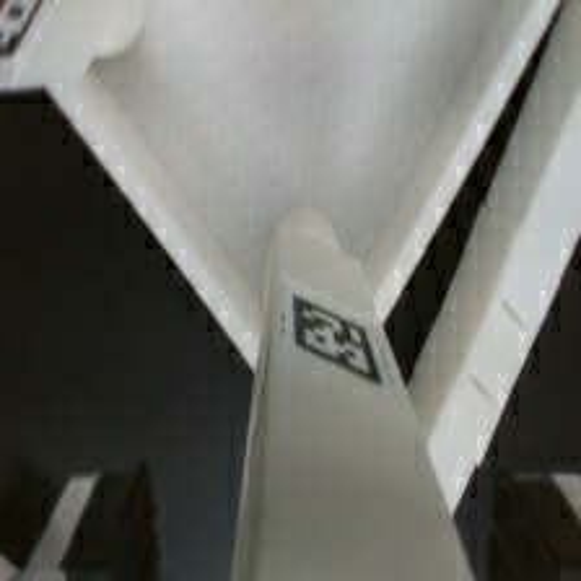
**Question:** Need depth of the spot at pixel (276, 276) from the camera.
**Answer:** Close to 11.3 centimeters.

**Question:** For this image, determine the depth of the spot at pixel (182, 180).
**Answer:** Looks like 17.5 centimeters.

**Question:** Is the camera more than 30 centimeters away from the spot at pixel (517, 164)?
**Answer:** No

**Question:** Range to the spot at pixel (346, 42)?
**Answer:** It's about 16.8 centimeters away.

